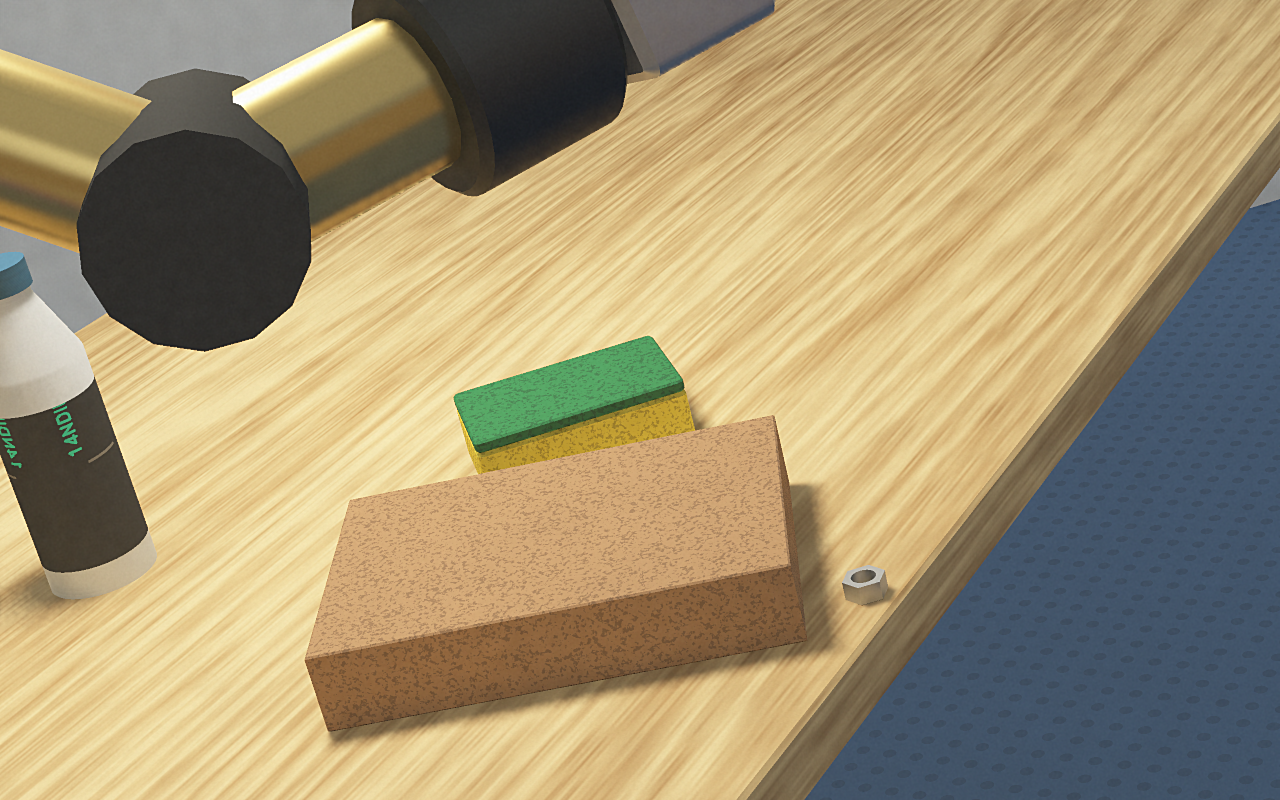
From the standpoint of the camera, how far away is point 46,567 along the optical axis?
3.596 ft

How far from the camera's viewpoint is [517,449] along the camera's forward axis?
107.6cm

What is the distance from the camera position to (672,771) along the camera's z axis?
0.842 metres

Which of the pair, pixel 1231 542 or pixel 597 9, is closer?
pixel 597 9

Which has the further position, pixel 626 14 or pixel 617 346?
pixel 617 346

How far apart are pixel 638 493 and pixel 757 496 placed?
0.188 ft

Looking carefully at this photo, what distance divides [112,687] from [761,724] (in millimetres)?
316

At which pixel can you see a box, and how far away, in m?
(559, 575), 0.926 m

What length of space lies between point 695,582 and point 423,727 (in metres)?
0.126

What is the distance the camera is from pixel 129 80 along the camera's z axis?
3.167m

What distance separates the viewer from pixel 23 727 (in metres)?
0.988

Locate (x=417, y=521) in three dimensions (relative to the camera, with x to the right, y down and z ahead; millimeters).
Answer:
(-99, 54, 1003)

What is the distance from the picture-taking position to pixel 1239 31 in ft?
4.868

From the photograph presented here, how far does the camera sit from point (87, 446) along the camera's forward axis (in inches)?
42.13

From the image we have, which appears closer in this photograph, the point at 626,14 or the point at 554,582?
the point at 626,14

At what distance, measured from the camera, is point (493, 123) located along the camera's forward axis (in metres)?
0.612

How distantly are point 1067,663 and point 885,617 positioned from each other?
5.601ft

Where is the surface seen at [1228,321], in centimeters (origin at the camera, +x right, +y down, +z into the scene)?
(85.4, -11.4, 328.1)
